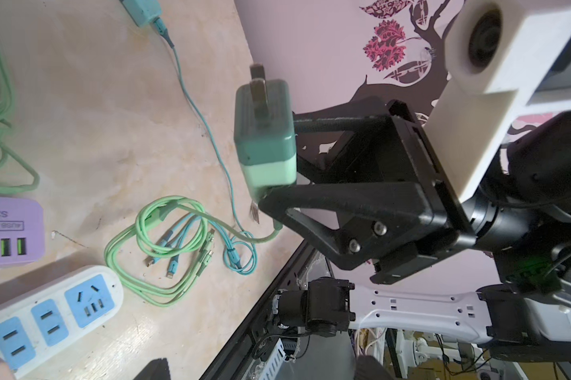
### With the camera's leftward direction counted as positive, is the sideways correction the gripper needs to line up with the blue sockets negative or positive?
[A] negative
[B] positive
[B] positive

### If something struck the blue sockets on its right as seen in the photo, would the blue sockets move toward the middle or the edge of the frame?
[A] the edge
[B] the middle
[A] the edge

